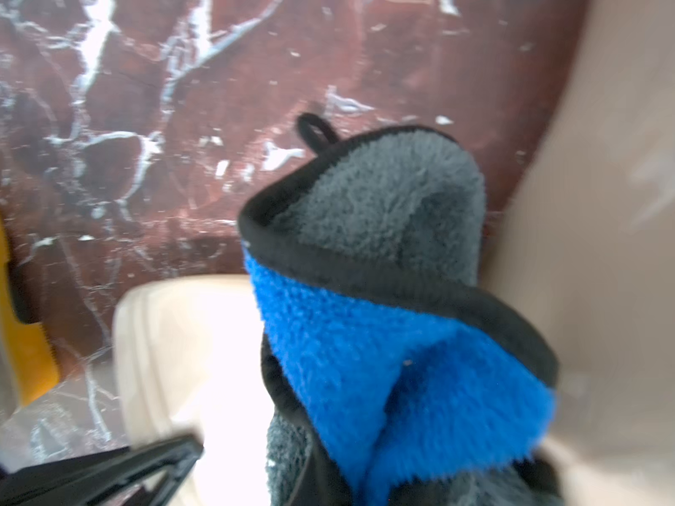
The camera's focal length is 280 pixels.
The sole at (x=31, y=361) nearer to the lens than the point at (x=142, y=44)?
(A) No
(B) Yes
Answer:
(A) No
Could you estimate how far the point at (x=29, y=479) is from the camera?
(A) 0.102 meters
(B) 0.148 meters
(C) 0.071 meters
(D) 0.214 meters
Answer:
(B) 0.148 meters
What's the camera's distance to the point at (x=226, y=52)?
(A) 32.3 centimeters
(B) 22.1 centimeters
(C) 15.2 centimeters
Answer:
(C) 15.2 centimeters
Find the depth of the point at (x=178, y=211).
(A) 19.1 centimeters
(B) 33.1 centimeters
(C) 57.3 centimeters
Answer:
(A) 19.1 centimeters
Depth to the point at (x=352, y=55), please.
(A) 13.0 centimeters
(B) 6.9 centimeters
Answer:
(A) 13.0 centimeters
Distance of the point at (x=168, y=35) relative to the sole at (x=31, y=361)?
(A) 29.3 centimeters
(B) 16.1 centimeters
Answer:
(A) 29.3 centimeters
